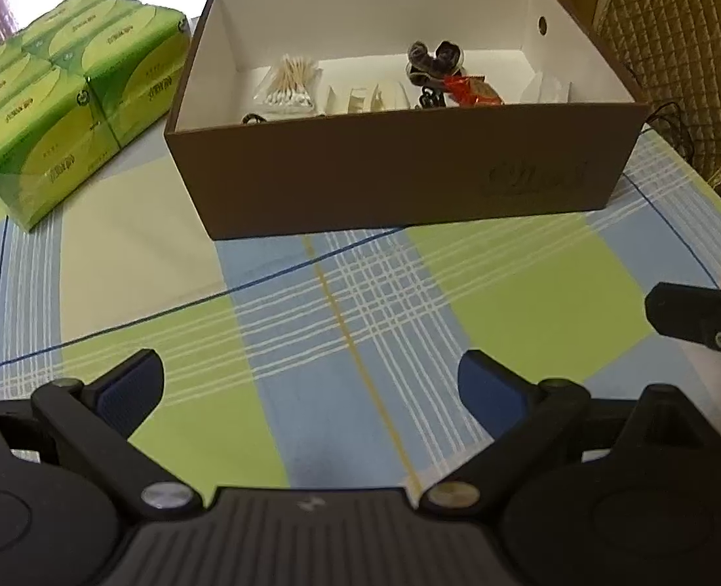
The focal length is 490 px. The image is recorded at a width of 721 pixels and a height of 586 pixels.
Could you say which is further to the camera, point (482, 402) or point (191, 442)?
point (191, 442)

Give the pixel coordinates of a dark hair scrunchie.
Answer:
[436,58]

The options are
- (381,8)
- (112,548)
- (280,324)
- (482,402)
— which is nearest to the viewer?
(112,548)

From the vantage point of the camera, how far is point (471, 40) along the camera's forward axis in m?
0.485

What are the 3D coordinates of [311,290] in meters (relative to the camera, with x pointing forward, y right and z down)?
(0.357, -0.036, -0.002)

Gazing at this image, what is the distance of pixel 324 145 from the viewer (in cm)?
30.1

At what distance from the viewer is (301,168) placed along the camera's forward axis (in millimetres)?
317

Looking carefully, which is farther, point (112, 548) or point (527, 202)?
point (527, 202)

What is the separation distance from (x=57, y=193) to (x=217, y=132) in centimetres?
22.5

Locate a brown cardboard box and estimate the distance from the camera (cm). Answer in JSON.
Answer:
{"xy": [387, 173], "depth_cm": 32.7}

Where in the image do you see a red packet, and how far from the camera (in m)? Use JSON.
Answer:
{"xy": [472, 91], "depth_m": 0.419}

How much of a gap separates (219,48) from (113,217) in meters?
0.196

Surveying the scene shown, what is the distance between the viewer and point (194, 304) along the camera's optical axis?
0.352 m

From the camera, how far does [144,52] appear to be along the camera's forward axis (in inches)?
15.49

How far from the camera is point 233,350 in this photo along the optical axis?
0.334m

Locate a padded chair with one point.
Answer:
(715, 35)

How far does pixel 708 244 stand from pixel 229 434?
0.422m

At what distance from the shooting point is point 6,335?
0.335 metres

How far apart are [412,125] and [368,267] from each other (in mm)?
116

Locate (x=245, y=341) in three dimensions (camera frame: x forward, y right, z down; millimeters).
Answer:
(337, -80, 35)

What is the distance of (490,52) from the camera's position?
49.5 centimetres
